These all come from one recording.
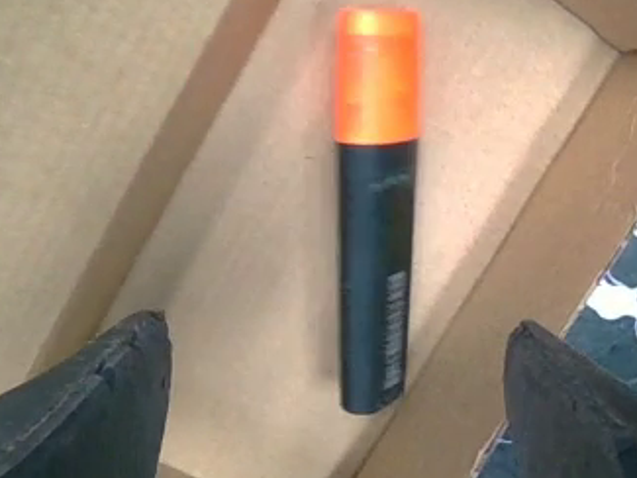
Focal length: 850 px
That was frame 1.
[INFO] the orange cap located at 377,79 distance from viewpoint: 20.1 centimetres
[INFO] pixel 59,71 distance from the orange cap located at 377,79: 7.7 centimetres
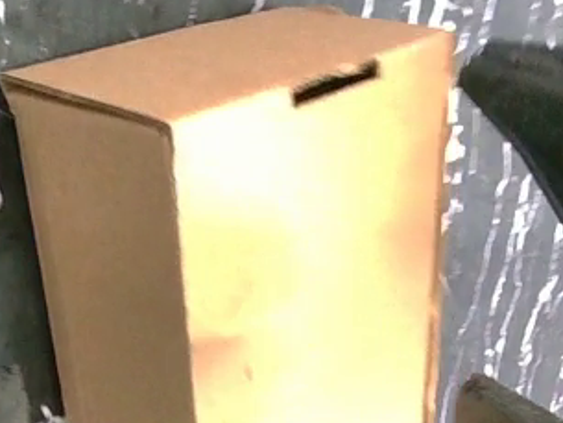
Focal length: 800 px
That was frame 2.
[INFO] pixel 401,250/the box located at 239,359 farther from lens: Pixel 401,250
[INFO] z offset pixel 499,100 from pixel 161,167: 8.9 centimetres
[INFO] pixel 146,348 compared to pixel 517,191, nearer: Pixel 146,348
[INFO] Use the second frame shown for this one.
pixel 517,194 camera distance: 39.6 centimetres
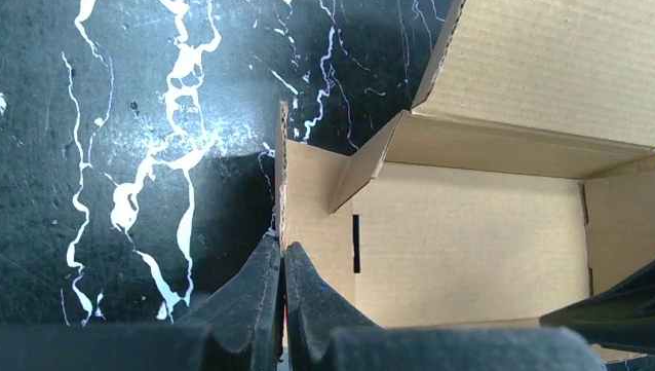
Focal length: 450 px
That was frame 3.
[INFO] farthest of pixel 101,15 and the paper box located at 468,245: The paper box located at 468,245
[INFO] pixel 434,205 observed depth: 25.4 centimetres
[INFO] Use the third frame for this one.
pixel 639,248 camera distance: 27.6 centimetres
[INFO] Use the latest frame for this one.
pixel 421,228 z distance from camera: 24.8 centimetres
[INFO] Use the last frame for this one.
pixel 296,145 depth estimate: 20.9 centimetres
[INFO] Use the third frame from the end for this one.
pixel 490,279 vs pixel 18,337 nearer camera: Pixel 18,337
